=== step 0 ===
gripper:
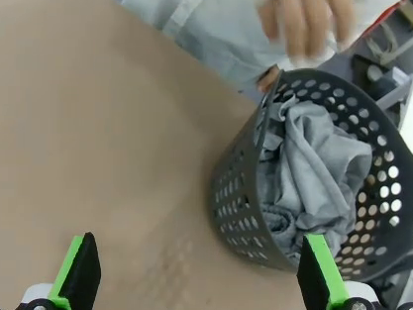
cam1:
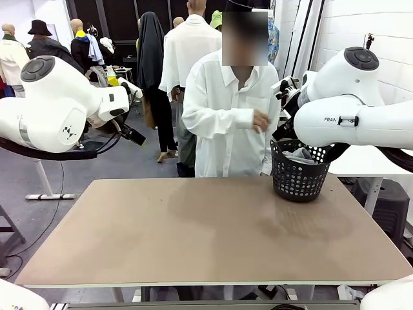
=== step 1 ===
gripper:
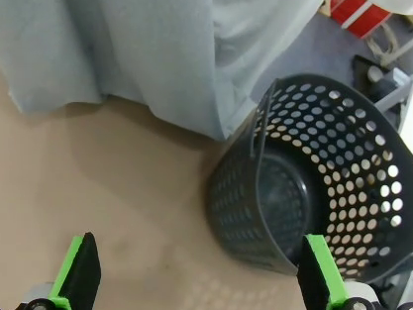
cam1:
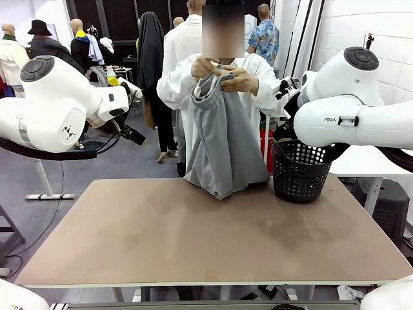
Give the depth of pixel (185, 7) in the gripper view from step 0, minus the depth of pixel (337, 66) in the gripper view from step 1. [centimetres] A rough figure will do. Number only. -141
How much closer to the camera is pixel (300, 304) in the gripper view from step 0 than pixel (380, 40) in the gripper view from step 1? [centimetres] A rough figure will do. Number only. 168
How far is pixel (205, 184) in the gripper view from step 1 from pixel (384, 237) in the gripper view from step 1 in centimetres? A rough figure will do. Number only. 27
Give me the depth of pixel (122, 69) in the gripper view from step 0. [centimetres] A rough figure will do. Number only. 54
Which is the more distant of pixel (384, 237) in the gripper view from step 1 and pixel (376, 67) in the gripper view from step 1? pixel (376, 67) in the gripper view from step 1
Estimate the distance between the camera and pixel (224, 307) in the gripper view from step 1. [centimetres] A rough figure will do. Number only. 49
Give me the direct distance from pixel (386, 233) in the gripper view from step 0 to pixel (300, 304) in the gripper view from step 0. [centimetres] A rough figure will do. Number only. 19
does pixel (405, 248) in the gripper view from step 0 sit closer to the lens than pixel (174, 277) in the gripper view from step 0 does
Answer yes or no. yes
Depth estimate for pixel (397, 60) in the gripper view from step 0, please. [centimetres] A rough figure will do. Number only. 217
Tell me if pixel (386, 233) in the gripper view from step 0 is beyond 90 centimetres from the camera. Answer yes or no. no
